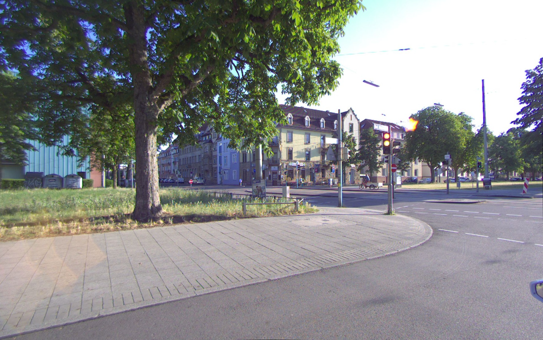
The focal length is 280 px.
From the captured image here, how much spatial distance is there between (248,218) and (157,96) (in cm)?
427

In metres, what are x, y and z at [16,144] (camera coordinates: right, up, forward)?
(-22.12, 2.26, 23.98)

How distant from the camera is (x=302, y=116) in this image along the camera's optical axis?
59.5m

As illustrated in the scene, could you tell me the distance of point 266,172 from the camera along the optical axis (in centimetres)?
5629

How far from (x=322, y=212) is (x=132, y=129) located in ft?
21.4

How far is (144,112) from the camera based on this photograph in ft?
24.9

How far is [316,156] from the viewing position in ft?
199

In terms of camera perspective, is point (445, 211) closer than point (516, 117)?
Yes

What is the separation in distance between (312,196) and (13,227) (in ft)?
52.5

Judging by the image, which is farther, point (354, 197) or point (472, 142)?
point (472, 142)

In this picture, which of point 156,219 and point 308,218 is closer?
point 156,219

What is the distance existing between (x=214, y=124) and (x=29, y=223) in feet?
24.7

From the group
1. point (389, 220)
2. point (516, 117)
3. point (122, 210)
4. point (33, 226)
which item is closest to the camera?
point (33, 226)

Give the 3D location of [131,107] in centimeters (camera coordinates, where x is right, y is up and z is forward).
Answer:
(-388, 170, 762)

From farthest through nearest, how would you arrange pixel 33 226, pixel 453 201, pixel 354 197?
pixel 354 197, pixel 453 201, pixel 33 226

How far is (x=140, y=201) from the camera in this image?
25.0ft

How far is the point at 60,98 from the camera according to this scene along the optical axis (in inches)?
380

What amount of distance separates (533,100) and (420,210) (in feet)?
90.9

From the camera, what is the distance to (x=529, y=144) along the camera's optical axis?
29218 mm

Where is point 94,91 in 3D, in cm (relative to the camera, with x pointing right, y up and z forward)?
(-656, 283, 1022)

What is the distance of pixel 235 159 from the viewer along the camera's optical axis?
220 ft

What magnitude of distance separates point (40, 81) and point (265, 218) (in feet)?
29.1

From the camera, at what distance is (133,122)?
7.60 m
